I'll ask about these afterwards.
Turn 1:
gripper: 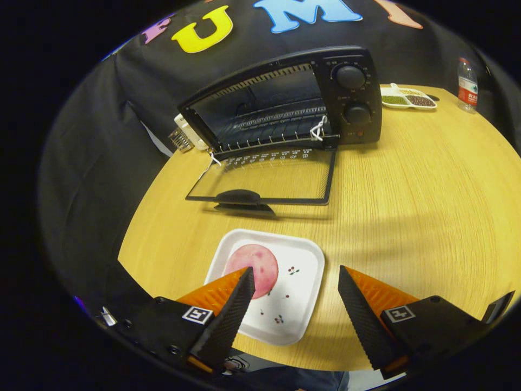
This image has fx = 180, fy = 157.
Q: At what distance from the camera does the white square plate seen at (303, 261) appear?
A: approx. 186 mm
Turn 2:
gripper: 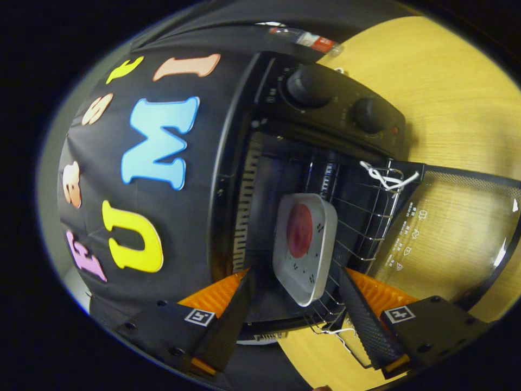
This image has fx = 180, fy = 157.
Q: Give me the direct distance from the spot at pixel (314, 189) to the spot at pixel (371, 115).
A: approx. 170 mm
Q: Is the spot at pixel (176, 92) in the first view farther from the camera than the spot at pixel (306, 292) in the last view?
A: yes
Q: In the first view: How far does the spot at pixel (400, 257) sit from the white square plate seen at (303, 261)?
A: approx. 110 mm
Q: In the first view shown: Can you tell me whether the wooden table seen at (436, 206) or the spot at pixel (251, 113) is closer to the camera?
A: the wooden table seen at (436, 206)
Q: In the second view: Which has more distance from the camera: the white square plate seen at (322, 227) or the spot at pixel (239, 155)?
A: the white square plate seen at (322, 227)
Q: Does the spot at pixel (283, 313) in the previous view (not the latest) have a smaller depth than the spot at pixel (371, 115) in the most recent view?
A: no
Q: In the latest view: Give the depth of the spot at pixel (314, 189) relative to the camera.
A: approx. 263 mm
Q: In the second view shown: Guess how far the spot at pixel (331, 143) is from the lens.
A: approx. 120 mm
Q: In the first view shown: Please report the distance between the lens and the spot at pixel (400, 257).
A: approx. 130 mm
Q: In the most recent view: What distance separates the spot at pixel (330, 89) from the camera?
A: approx. 98 mm
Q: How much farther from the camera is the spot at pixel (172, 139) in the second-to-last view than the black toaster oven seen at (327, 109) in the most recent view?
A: 497 mm
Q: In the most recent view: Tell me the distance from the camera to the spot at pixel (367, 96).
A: approx. 109 mm
